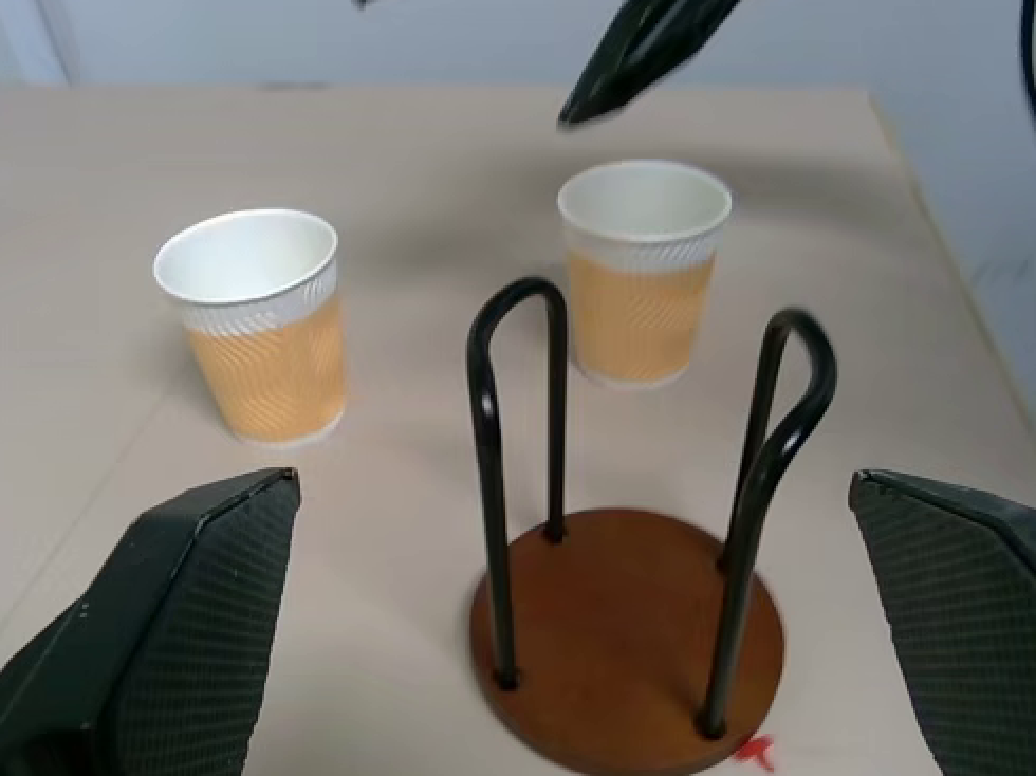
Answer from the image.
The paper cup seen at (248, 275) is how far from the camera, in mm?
I'd estimate 383 millimeters.
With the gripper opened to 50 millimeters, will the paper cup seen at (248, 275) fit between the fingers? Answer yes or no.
No
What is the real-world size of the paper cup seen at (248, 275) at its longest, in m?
around 0.103 meters
